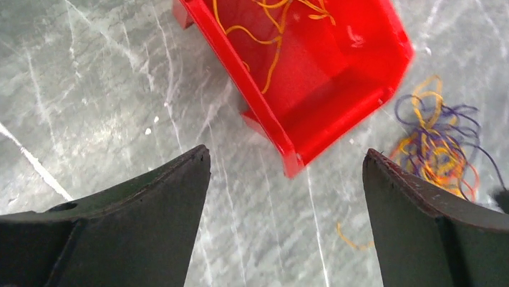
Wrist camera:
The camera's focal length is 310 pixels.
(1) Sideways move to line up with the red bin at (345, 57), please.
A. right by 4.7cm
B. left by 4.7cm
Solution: A
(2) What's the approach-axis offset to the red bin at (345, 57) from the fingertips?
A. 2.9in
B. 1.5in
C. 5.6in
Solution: C
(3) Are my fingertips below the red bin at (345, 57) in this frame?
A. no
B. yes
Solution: B
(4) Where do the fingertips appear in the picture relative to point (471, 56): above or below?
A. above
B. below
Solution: B
